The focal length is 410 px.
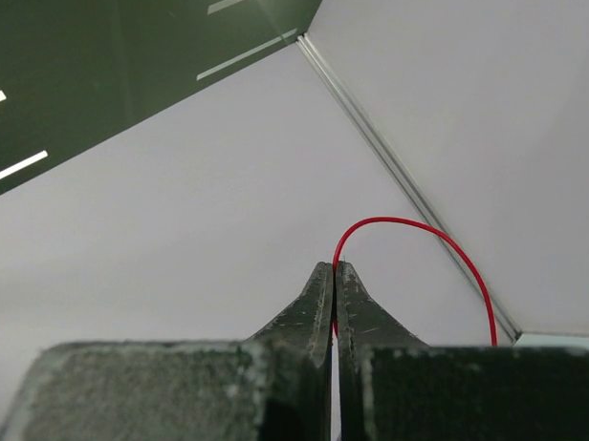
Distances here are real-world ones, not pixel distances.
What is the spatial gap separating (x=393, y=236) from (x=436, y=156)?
219 mm

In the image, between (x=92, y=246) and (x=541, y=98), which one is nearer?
(x=541, y=98)

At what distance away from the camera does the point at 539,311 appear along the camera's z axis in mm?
905

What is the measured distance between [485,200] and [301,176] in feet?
1.35

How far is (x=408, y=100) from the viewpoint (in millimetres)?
880

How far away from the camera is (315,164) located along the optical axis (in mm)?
967

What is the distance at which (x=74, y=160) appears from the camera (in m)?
0.83

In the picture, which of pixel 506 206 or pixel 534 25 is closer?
pixel 534 25

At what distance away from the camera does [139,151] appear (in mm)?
865

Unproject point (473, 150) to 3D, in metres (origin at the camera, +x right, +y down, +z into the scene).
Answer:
(0.369, -0.144, 0.812)

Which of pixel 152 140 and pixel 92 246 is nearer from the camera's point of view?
pixel 92 246

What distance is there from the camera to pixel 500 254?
0.91 meters

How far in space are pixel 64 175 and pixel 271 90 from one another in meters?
0.46

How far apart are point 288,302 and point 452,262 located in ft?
1.47

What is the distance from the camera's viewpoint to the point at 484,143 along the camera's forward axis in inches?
30.69

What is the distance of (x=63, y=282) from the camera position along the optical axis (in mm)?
783

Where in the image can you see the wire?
(387, 220)

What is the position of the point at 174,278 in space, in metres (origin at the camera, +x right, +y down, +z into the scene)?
(-0.233, 0.114, 0.835)
